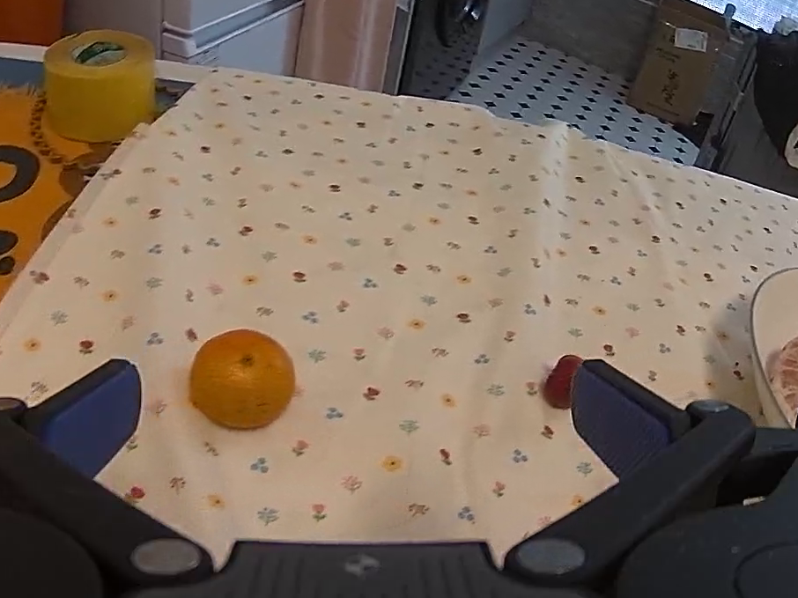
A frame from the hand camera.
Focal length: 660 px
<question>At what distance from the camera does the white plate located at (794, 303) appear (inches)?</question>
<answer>It's about 13.8 in away.</answer>
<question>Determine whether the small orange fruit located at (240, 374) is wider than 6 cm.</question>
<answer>nope</answer>
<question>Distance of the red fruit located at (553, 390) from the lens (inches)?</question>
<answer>About 11.7 in.</answer>
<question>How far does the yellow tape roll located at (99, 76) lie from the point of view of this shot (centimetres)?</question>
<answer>Estimated at 39.9 cm.</answer>
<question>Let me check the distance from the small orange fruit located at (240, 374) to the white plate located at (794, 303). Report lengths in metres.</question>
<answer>About 0.339 m apart.</answer>
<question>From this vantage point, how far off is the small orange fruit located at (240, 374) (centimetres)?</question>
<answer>Its depth is about 25.1 cm.</answer>
